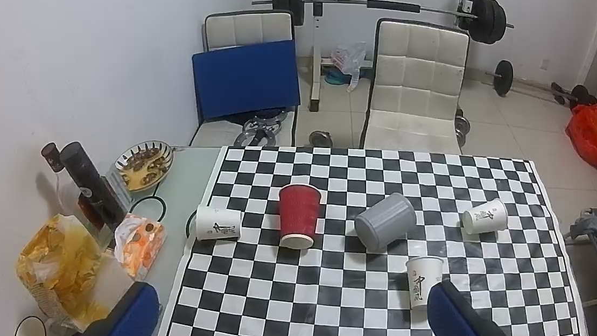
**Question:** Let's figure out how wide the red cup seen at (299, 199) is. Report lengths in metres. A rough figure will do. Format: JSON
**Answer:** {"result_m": 0.08}

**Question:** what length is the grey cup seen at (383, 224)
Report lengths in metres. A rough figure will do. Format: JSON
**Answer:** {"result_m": 0.12}

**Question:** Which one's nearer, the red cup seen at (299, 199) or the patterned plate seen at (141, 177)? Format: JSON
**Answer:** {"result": "red cup"}

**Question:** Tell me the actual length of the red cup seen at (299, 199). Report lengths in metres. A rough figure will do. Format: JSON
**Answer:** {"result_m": 0.13}

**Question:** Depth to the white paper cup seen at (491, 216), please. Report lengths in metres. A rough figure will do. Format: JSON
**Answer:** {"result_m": 0.62}

